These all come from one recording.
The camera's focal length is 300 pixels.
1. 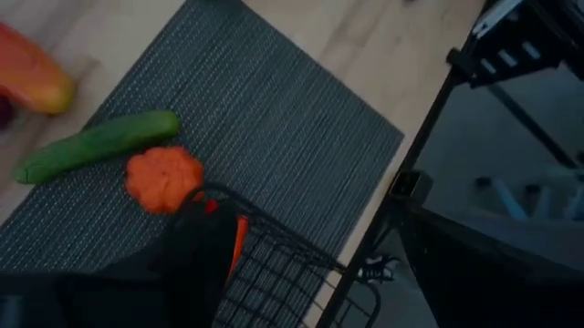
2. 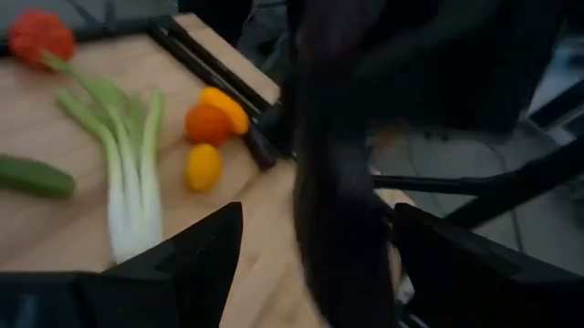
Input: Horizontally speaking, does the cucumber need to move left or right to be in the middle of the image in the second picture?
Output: Right.
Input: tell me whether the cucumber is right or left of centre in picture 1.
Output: Left.
